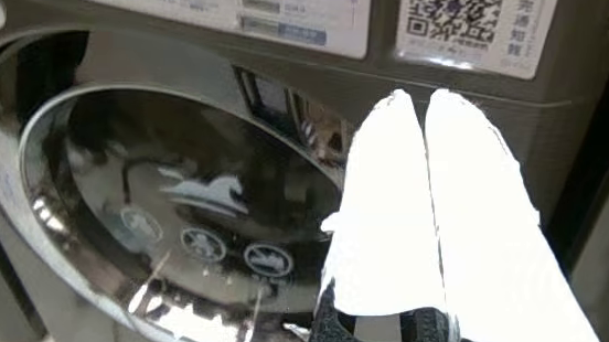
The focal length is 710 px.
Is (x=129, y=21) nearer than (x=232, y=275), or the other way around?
(x=129, y=21)

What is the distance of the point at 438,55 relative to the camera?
0.500m

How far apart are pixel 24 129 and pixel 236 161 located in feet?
0.762

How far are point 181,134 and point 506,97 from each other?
30.9 cm

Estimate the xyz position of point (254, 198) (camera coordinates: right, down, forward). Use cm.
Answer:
(-4.8, 2.5, 71.3)

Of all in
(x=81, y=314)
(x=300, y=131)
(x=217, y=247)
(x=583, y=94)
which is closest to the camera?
(x=583, y=94)

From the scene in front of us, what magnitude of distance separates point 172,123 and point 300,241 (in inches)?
7.02

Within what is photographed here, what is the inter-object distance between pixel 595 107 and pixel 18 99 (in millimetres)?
531

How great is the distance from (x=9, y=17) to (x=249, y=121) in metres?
0.217

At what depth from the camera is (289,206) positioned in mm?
702

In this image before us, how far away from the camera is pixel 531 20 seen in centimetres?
45.6

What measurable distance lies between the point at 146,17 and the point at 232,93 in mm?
93

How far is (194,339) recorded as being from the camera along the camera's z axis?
0.929 meters

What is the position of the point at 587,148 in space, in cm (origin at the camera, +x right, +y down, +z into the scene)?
(23.5, -1.9, 57.9)

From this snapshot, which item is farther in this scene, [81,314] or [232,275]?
[81,314]

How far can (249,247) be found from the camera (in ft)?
2.547

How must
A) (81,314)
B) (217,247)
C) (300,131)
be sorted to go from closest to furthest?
1. (300,131)
2. (217,247)
3. (81,314)

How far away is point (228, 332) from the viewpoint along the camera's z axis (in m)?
0.906

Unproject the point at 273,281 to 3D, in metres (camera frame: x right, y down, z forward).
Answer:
(-0.034, 0.122, 0.809)

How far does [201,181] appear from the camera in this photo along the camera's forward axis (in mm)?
724

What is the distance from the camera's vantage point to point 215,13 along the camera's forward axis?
52.8cm

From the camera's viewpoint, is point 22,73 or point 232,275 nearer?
point 22,73

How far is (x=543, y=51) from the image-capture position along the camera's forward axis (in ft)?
1.544
